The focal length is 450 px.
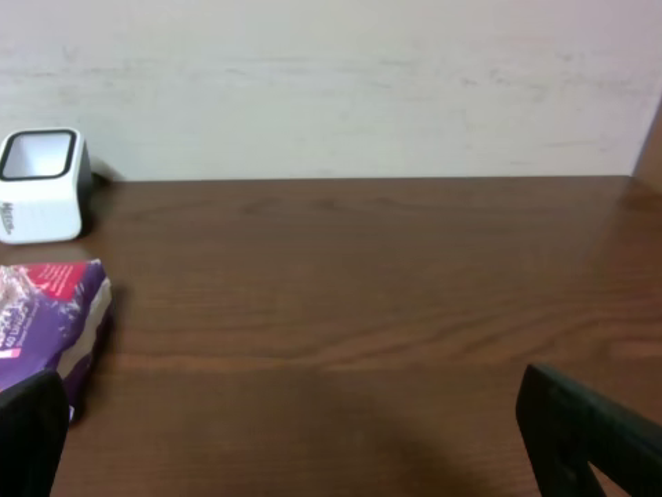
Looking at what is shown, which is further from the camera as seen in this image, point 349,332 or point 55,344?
point 349,332

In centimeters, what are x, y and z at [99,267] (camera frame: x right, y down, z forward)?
(-17.6, 1.4, 32.4)

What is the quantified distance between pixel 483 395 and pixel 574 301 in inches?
6.05

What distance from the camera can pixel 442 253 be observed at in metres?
0.46

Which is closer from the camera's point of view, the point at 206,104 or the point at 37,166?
the point at 37,166

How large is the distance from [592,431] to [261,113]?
531mm

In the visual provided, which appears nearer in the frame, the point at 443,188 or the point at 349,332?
the point at 349,332

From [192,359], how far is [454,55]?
1.523 ft

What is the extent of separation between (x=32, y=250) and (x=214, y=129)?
25.4 cm

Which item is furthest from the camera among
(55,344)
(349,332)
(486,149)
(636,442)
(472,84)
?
(486,149)

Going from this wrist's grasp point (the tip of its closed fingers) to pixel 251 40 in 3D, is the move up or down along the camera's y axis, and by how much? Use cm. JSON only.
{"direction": "up", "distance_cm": 27.5}

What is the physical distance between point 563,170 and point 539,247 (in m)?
0.23

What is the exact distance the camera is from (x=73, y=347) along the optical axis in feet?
0.87

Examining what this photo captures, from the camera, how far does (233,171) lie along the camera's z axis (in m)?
0.58

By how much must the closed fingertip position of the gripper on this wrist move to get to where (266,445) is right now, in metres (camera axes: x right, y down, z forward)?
(-0.028, 0.082, 0.168)

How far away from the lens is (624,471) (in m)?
0.07

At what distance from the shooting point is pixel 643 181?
2.142 ft

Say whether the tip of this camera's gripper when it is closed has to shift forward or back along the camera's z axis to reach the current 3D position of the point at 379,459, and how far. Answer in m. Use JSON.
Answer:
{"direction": "forward", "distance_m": 0.167}

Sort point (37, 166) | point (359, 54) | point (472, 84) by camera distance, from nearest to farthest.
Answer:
1. point (37, 166)
2. point (359, 54)
3. point (472, 84)

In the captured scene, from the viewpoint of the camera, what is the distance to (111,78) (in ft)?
1.65

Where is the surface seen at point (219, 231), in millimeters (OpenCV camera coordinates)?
(-120, -19, 472)

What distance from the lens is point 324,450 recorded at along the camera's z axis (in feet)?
0.86

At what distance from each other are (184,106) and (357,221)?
256 millimetres

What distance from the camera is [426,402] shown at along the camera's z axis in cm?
30.0

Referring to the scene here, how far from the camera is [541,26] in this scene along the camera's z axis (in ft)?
1.81

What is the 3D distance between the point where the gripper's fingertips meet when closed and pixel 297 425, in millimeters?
196

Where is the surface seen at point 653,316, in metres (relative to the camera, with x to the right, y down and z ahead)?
(0.263, 0.056, 0.394)
